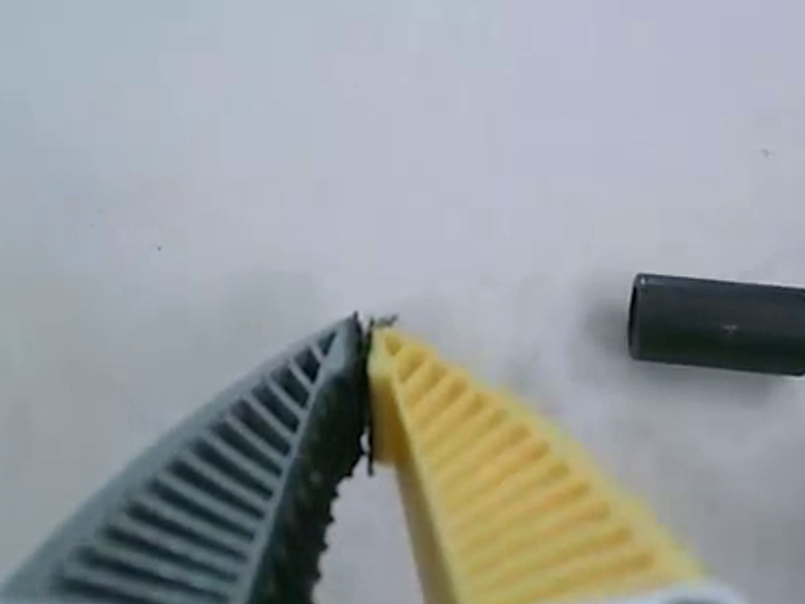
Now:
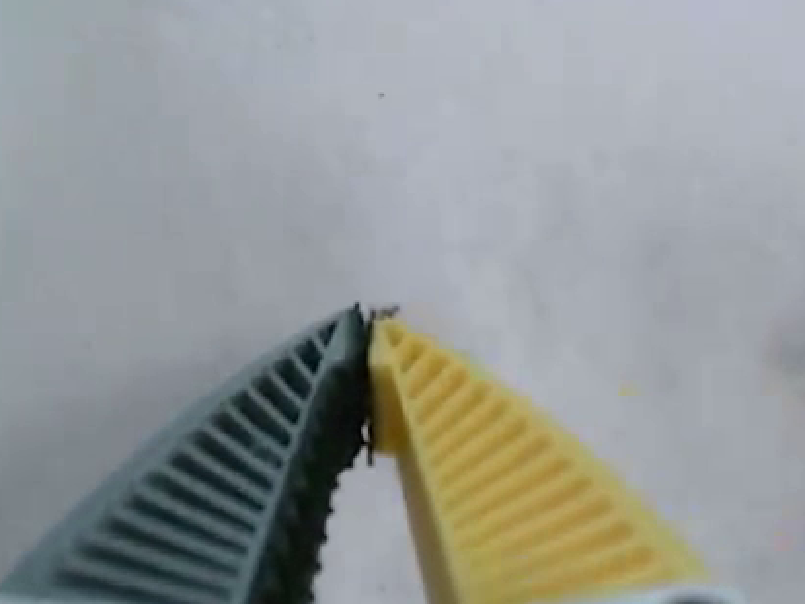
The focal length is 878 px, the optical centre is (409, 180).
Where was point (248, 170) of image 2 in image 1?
[57, 332]
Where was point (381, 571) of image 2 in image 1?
out of view
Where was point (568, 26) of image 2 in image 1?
[314, 161]
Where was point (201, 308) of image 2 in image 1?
[21, 459]
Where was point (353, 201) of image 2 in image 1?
[150, 336]
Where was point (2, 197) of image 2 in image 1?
out of view
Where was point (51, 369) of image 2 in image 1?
out of view
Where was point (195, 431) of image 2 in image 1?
on the gripper
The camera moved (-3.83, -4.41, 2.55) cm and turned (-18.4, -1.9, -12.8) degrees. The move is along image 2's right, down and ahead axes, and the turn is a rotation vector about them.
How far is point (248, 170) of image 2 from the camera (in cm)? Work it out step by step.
Match in image 1: (57, 332)
Lens distortion: small
With the camera's turn undone = (57, 332) rotated by (18.4, 1.9, 12.8) degrees = (94, -29)
Shift in y = -29 - 170 = -199 px
Pixels from centre = -29 - 180 = -209 px
Depth = (focal length × move down - pixels from centre × move ahead) / shift = (878 × (-4.41) - (-209) × 2.55) / (-199) = (-3871.98 - (-532.95)) / (-199) = -3339.03 / (-199) = 16.8 cm
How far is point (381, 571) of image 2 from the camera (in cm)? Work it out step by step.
Match in image 1: out of view, so can't triangulate
Depth ≈ 14.9 cm
